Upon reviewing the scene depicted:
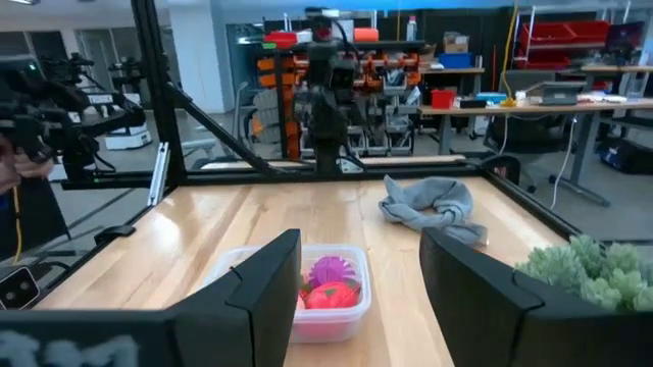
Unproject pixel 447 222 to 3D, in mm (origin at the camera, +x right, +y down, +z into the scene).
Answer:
(187, 59, 520)

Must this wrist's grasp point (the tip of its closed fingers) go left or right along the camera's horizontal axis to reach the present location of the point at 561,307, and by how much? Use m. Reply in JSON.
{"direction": "right", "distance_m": 0.031}

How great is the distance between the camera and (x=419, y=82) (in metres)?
2.353

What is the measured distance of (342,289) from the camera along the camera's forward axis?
33.0 cm

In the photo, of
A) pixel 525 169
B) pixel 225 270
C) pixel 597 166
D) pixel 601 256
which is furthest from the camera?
pixel 597 166

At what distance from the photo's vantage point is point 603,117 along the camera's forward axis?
3.417m

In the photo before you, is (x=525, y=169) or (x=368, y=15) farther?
(x=368, y=15)

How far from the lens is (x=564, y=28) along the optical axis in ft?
12.240

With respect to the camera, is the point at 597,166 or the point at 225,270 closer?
the point at 225,270

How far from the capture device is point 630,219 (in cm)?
230.8

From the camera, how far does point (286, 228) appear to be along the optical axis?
0.567 m

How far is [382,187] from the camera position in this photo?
0.736 metres

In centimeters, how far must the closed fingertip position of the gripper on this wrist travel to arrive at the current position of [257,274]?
4.5

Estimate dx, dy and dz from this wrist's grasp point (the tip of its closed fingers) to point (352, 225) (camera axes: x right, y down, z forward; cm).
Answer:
(3.0, 5.0, 45.8)

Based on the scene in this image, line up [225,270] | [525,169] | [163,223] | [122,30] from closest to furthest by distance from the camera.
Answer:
[225,270] → [163,223] → [525,169] → [122,30]

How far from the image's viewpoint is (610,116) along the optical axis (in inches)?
133.97

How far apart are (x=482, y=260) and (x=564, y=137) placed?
3465 mm

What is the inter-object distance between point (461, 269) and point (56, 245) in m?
2.904

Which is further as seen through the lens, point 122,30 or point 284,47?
point 122,30

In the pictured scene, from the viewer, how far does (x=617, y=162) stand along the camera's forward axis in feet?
10.608

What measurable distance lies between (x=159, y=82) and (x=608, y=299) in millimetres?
792

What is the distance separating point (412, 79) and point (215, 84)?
3791mm

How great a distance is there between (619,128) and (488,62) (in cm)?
156.0

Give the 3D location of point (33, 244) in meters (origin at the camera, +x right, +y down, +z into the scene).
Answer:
(-1.946, 0.385, 2.152)

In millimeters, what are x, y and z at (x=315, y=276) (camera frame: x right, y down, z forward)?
(-15, 103, 375)

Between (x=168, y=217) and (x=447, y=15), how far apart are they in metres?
4.403

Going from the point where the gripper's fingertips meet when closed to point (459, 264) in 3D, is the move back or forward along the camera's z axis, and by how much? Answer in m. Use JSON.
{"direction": "back", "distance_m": 0.031}
